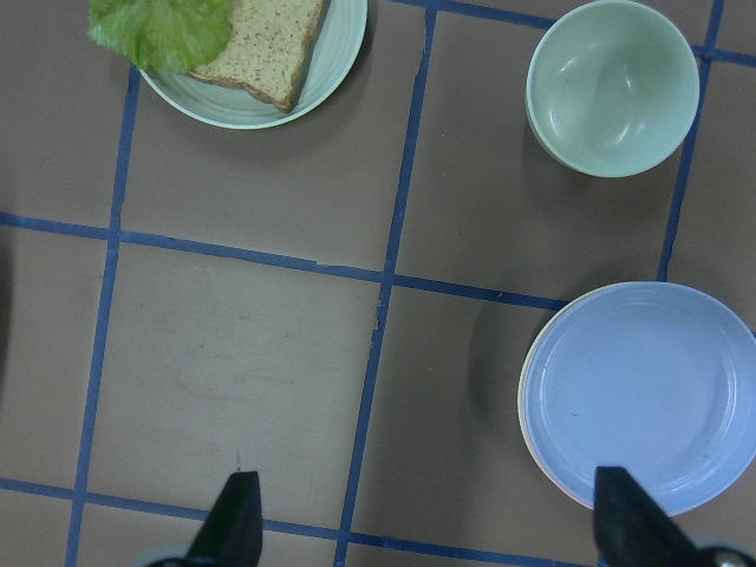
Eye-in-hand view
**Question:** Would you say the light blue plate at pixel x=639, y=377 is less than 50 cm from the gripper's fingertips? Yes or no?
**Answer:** yes

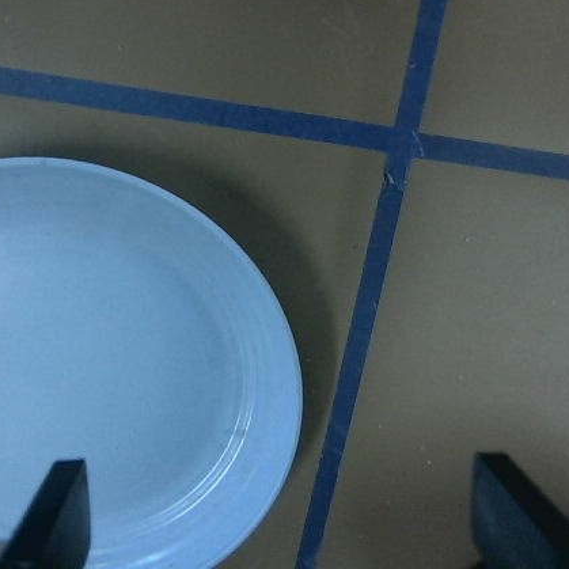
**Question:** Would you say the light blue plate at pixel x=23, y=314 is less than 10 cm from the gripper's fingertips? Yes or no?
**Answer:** no

